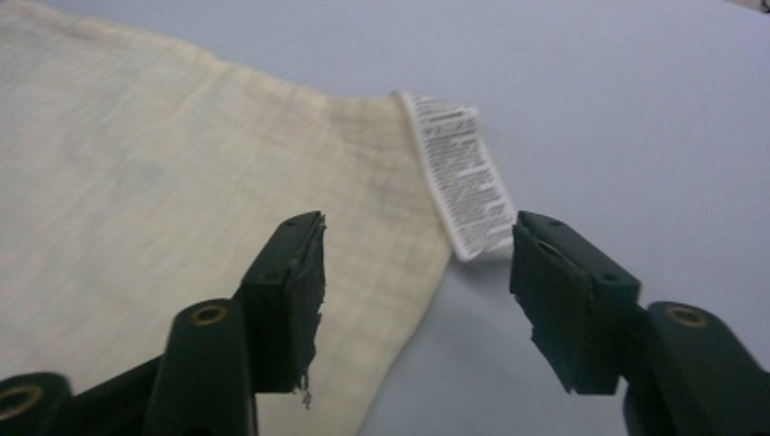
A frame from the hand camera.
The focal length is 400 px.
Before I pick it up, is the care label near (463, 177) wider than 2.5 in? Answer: no
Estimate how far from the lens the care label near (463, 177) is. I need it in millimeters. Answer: 170 mm or so.
